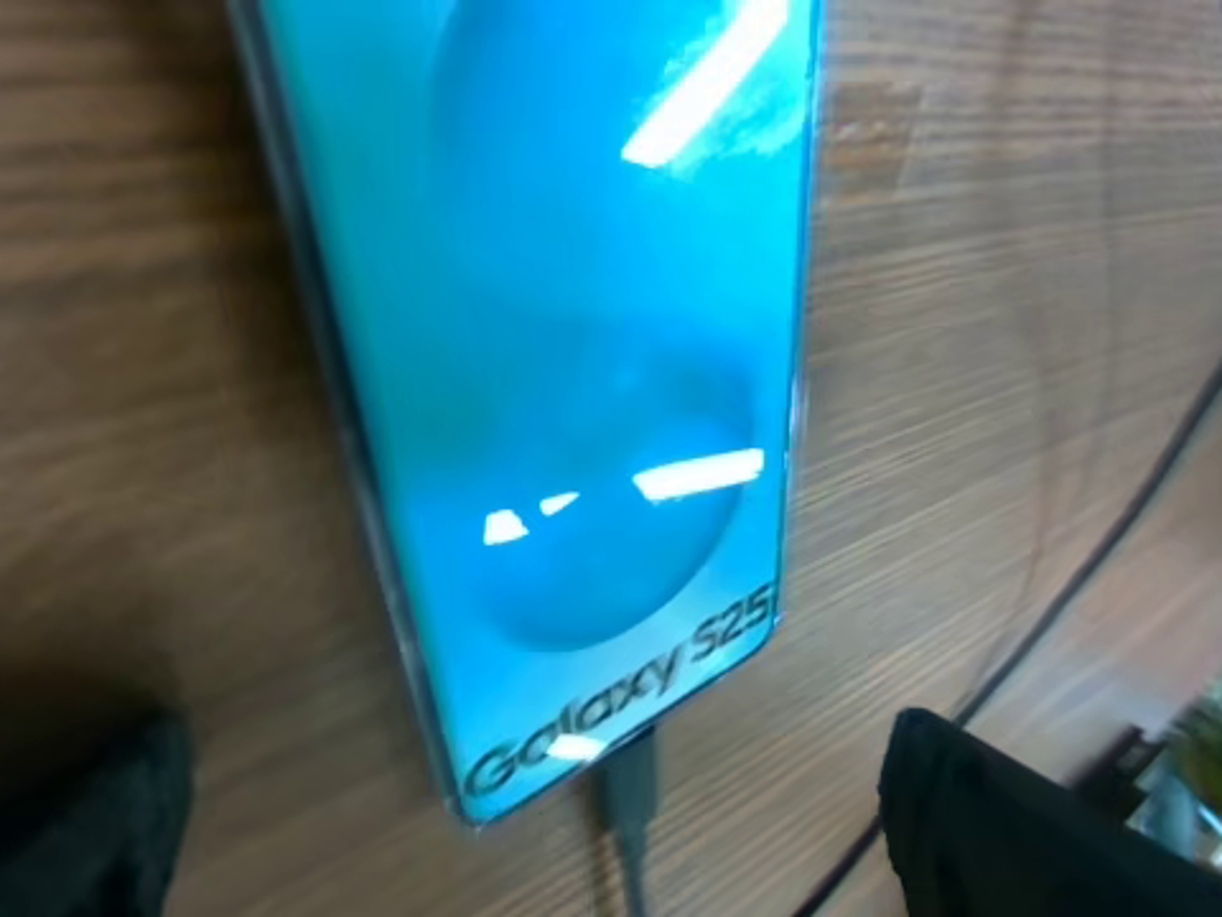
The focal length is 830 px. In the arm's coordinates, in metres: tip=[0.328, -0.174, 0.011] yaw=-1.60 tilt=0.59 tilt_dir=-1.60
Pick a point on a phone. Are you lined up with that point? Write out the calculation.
Phone: pixel (546, 151)
Going straight down, the gripper lands at: (464, 670)
Error right in the picture: about 0.010 m
Error up in the picture: about 0.063 m
Picture right, in the arm's axes = (cos(yaw), sin(yaw)) = (cos(-1.60), sin(-1.60)) = (-0.029, -1.000)
Picture up, in the arm's axes = (-sin(yaw), cos(yaw)) = (1.000, -0.029)
Move = error right * picture right + error up * picture up = 0.010 * (-0.029, -1.000) + 0.063 * (1.000, -0.029) = (0.063, -0.012) m
Goal = tip + move = (0.328, -0.174) + (0.063, -0.012) = (0.391, -0.186) m
Distance to move = sqrt(0.063^2 + (-0.012)^2) = 0.064 m
Lined up (within 0.02 m)? 0.064 >= 0.02, so no
